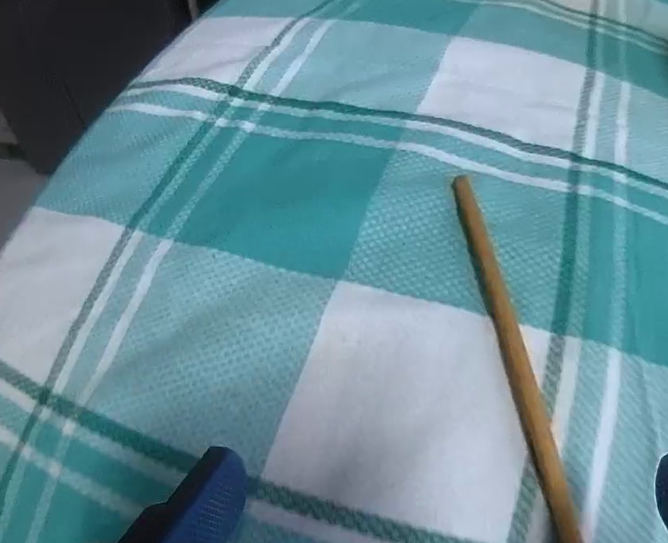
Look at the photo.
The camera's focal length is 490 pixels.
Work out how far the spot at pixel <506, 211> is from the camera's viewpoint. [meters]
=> 0.189 m
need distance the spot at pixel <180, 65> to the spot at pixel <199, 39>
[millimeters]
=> 31 mm
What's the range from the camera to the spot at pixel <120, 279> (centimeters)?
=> 19.0 cm
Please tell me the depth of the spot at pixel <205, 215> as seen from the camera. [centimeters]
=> 20.3 cm
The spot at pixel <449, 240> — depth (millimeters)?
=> 183 mm
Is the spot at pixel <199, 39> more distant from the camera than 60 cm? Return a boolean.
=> false
